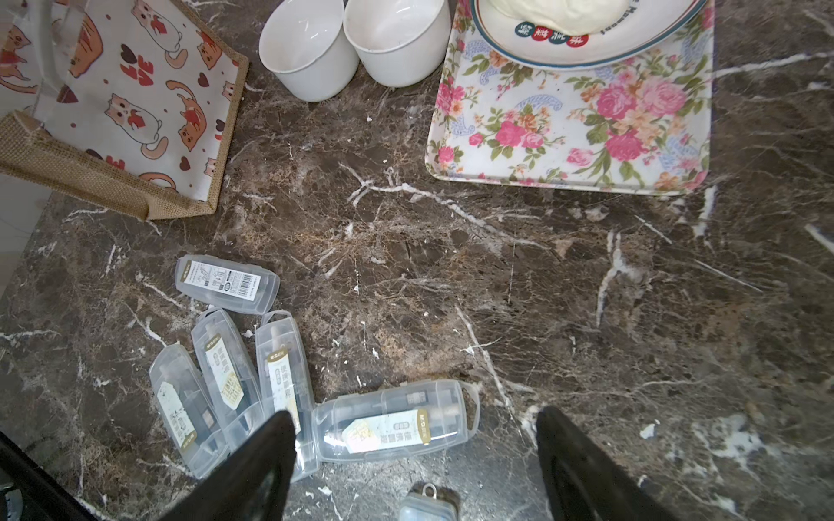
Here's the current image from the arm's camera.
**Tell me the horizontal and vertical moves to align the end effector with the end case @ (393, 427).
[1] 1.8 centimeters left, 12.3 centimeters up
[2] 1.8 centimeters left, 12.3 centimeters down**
[2] 1.8 centimeters left, 12.3 centimeters down

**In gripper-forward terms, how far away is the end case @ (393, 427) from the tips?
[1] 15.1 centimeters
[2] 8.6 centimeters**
[2] 8.6 centimeters

